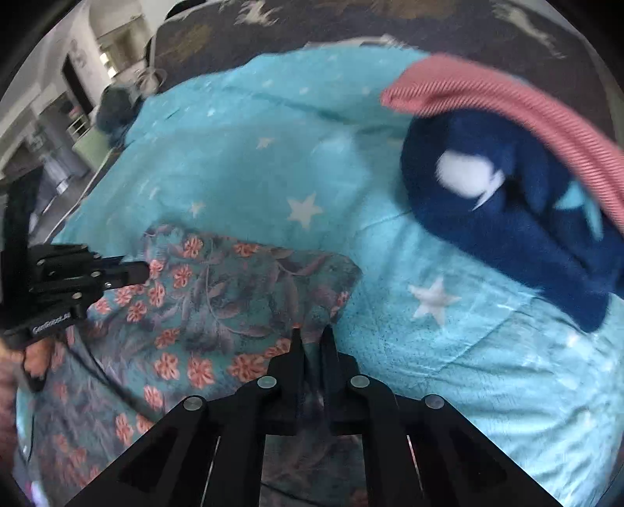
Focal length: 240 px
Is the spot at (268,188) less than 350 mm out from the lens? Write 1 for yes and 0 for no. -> 1
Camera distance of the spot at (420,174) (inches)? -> 4.6 in
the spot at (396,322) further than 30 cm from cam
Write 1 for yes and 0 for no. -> 0
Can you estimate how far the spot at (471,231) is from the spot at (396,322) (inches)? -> 2.7 in
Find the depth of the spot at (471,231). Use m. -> 0.115 m
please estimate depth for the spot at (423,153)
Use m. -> 0.109 m
